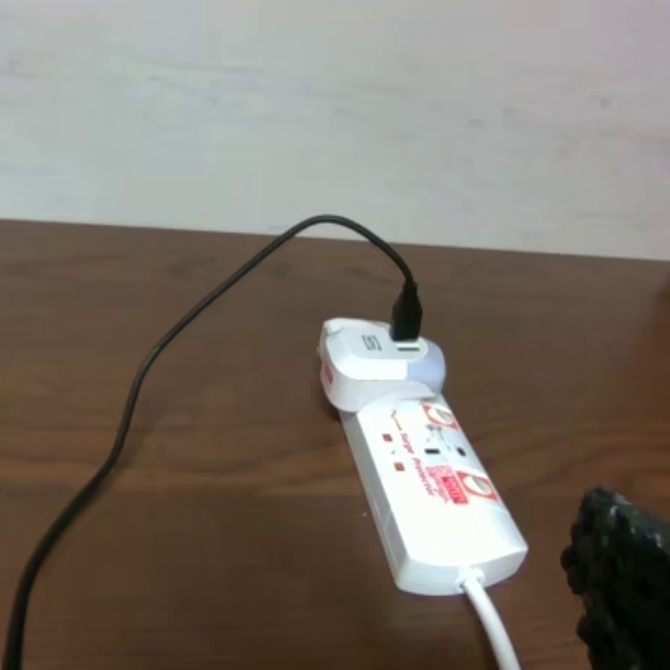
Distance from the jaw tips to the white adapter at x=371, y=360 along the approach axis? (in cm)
23.4 cm
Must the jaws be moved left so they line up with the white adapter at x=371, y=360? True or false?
False
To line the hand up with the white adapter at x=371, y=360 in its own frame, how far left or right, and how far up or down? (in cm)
6.3 cm right, then 8.6 cm down
